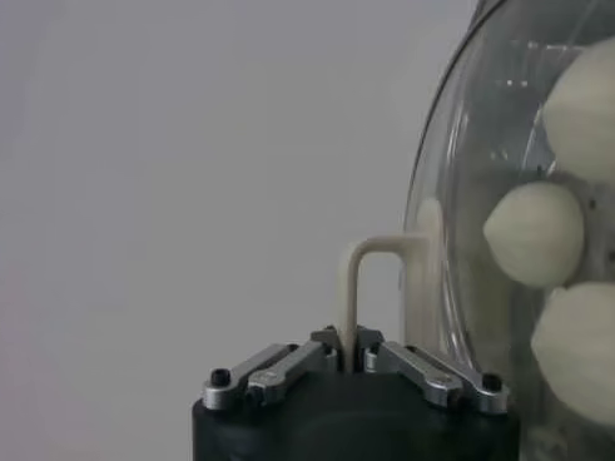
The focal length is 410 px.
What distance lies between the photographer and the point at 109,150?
20.98 inches

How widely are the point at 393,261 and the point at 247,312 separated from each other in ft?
0.650

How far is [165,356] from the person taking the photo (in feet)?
1.712

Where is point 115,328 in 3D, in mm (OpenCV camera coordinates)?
(-239, 123, 525)

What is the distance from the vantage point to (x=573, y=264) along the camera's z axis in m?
0.249

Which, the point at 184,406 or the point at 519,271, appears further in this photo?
the point at 184,406

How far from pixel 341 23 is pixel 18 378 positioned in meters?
0.603

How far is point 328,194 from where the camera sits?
1.753 ft

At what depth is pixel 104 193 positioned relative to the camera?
0.533 meters

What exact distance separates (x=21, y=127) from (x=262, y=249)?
0.338m

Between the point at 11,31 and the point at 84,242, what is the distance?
28.1 cm

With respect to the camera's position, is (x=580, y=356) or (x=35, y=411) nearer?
(x=580, y=356)

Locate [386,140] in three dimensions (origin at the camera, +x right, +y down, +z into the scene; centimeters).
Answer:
(10.4, -11.7, 53.4)

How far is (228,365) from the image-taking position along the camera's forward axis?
0.521 m

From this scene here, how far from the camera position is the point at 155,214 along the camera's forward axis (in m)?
0.531

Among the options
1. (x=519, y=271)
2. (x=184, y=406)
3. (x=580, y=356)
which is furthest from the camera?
(x=184, y=406)

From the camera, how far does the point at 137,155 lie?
0.532 metres

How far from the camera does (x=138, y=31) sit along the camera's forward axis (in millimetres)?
533

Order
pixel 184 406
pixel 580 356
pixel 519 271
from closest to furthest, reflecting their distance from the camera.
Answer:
1. pixel 580 356
2. pixel 519 271
3. pixel 184 406

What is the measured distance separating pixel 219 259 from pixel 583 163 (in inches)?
16.29

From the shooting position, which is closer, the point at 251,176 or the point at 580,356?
the point at 580,356

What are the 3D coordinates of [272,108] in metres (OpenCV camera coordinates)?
(-0.045, -0.158, 0.536)

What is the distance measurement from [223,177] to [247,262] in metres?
0.113
